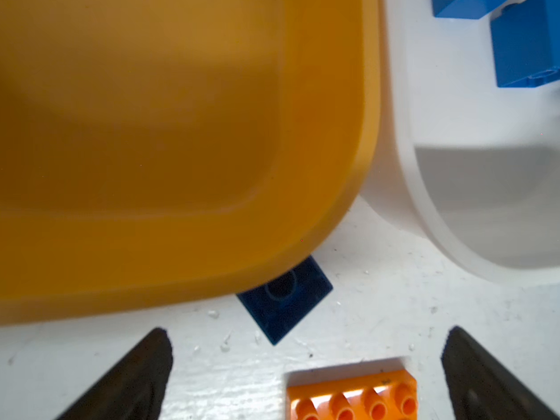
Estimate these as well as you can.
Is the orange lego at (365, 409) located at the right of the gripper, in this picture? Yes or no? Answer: yes
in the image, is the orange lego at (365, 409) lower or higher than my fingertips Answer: lower
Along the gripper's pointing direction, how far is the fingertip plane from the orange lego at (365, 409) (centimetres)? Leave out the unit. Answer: 1.6
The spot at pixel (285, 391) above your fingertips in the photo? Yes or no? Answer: no
